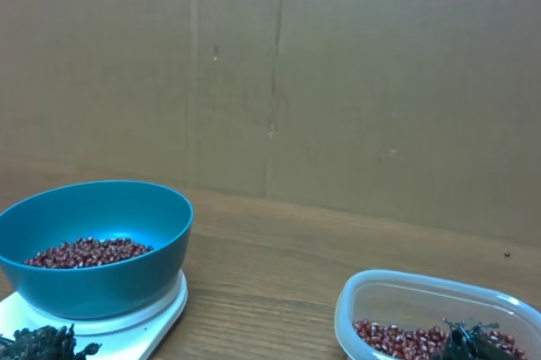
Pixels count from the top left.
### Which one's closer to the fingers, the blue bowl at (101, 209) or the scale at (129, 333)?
The scale

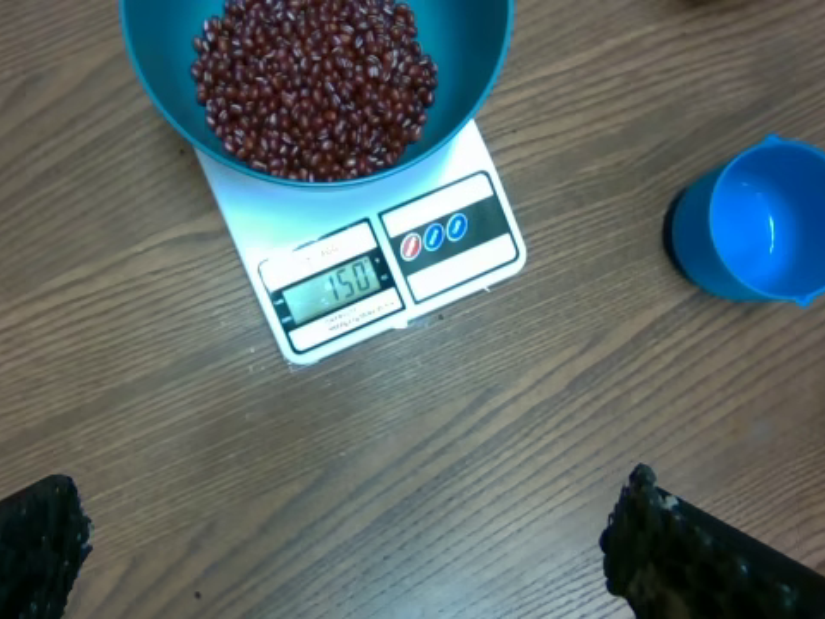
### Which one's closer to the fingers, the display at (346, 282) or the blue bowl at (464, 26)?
The display

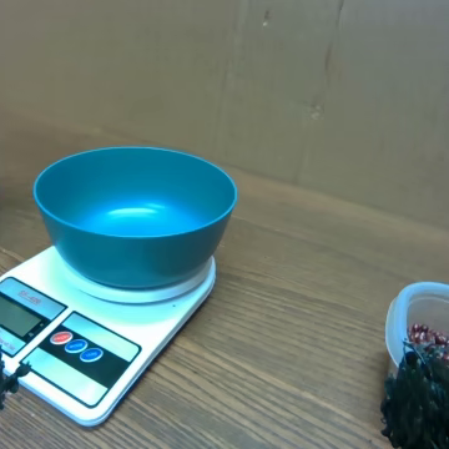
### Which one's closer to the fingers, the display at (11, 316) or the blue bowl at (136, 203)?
The display

